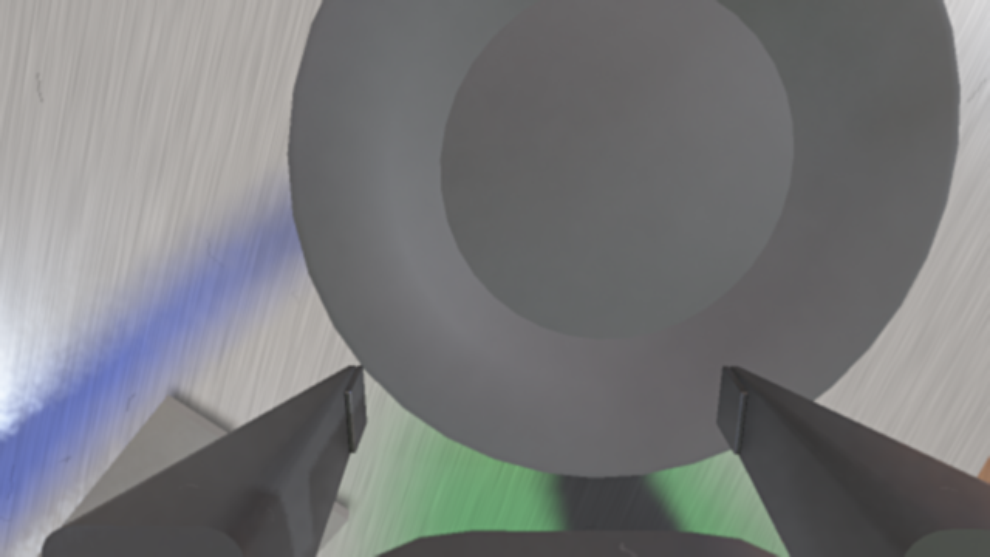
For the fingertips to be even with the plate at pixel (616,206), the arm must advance 4 inches.
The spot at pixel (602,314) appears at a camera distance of 10 inches.
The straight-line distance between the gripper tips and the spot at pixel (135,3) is 7 inches.
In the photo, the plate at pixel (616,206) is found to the right of the gripper.
